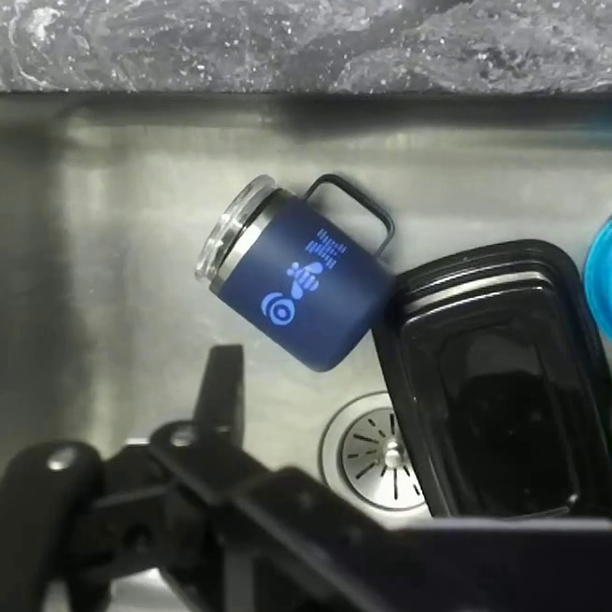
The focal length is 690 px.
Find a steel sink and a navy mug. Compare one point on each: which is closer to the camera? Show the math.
Steel sink: at (130, 350), depth ≈ 55.7 cm
Navy mug: at (307, 294), depth ≈ 43.5 cm
Compare the depths: 43.5 < 55.7
Closer: navy mug
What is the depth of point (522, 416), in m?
0.467
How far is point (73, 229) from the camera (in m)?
0.538
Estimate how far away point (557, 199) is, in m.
0.479
